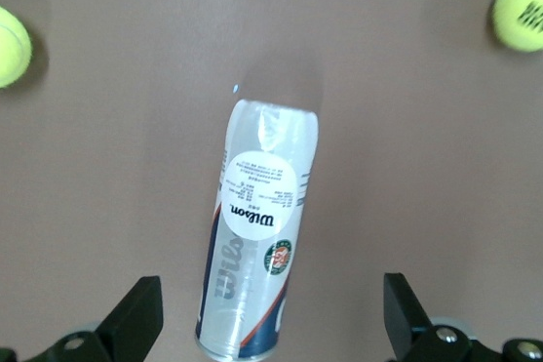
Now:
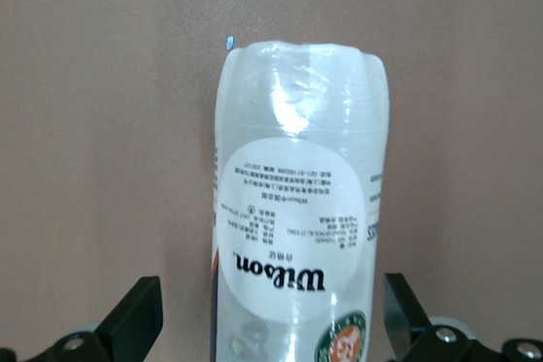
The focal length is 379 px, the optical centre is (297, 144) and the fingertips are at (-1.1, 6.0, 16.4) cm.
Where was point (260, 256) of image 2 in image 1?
[243, 206]
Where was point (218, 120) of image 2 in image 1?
[229, 136]
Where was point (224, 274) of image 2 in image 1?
[223, 214]
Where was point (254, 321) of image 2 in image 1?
[236, 238]
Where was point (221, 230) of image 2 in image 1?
[224, 192]
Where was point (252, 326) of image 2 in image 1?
[235, 241]
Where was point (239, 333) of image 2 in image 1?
[227, 244]
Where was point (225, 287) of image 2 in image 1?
[223, 221]
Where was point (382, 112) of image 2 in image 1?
[311, 144]
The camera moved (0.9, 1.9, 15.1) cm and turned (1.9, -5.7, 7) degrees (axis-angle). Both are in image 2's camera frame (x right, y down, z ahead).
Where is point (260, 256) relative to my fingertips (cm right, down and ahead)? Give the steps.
In image 1: (243, 206)
Lens distortion: small
Without the rotation = (243, 206) rotated by (-1.9, 5.7, -7) degrees = (289, 222)
Shift in y = 222 − 256 = -34 px
Pixels from centre = 222 − 144 = 78 px
Depth = (focal length × move down − pixels from centre × move ahead) / shift = (379 × 1.9 − 78 × 15.1) / (-34) = (720.1 − 1177.8) / (-34) = -457.7 / (-34) = 13.5 cm
Right of the camera = (x − centre x) × depth / focal length = (260 − 297) × 13.5 / 379 = -1.3 cm
Down from the camera = (y − centre y) × depth / focal length = (256 − 144) × 13.5 / 379 = 4.0 cm
Offset = (right, down, depth) − fingertips = (-1.3, 4.0, 13.5) − (-1.1, 6.0, 16.4) = (-0.2, -2.0, -2.9) cm
Would the fingertips close on that exact spot? no
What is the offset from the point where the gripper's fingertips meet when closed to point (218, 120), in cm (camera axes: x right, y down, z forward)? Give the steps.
In image 1: (229, 136)
Lens distortion: small
Without the rotation = (229, 136) rotated by (-1.9, 5.7, -7) degrees = (268, 155)
Shift in x = 268 − 218 = 50 px
Pixels from centre = 268 − 297 = -29 px
Depth = (focal length × move right − pixels from centre × move ahead) / shift = (379 × 0.9 − (-29) × 15.1) / 50 = (341.1 − (-437.9)) / 50 = 779 / 50 = 15.6 cm
Right of the camera = (x − centre x) × depth / focal length = (218 − 297) × 15.6 / 379 = -3.3 cm
Down from the camera = (y − centre y) × depth / focal length = (120 − 144) × 15.6 / 379 = -1.0 cm
Offset = (right, down, depth) − fingertips = (-3.3, -1.0, 15.6) − (-1.1, 6.0, 16.4) = (-2.2, -7.0, -0.8) cm
Would the fingertips close on that exact spot? no
